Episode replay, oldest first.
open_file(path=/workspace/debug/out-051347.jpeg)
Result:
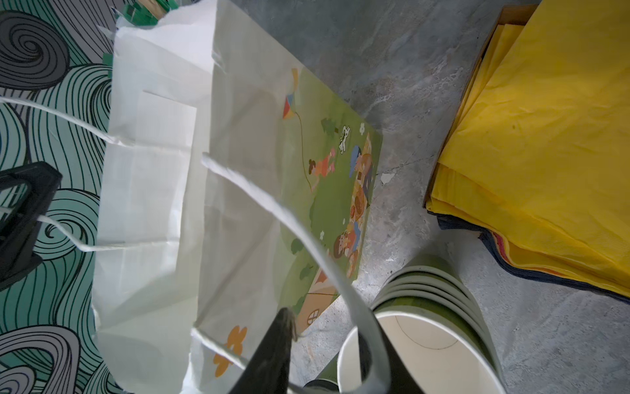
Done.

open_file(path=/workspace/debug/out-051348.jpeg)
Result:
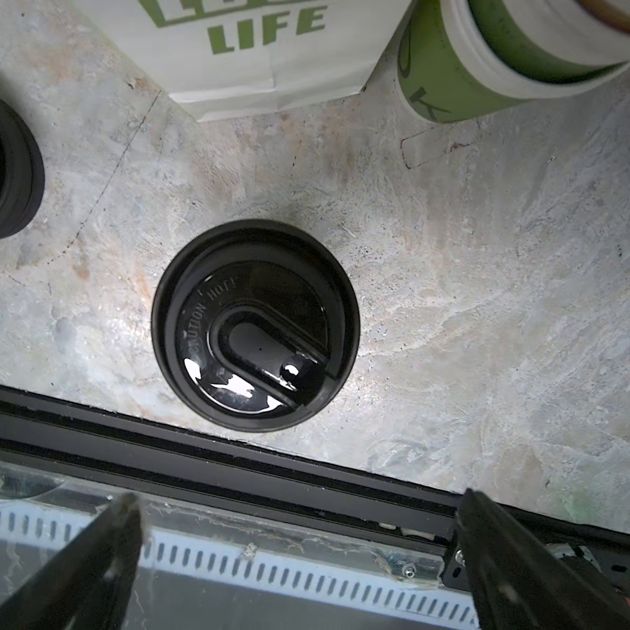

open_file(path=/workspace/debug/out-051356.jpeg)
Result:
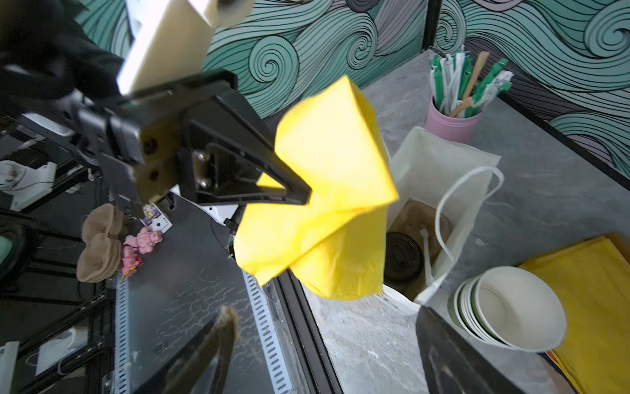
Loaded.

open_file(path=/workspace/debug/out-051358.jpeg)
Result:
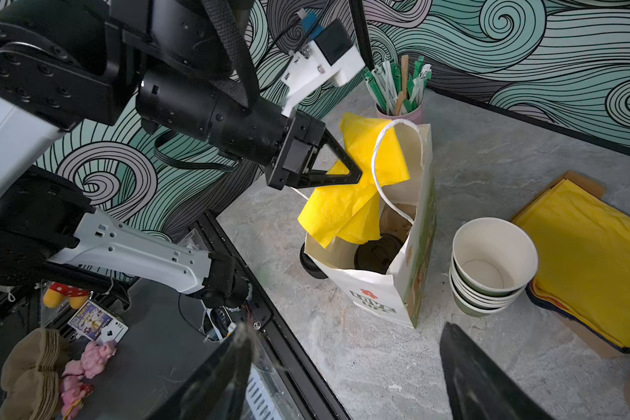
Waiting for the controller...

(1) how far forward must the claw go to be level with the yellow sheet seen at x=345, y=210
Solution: 7.7 inches.
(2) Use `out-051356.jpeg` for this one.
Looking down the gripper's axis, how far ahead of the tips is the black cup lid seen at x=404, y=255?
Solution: The black cup lid seen at x=404, y=255 is 9.5 inches ahead.
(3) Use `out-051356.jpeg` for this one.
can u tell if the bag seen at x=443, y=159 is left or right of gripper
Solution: Looks like right.
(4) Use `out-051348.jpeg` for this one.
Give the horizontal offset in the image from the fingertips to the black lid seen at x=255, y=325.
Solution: Around 0.6 inches to the left.
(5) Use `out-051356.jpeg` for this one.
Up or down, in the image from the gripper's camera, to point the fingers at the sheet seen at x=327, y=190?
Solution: That's a move up.
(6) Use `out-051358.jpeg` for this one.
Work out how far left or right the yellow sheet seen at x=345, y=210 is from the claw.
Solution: Should be 0.1 inches to the right.
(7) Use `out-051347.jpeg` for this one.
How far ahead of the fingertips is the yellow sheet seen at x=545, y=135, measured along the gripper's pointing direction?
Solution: About 6.1 inches along the axis.
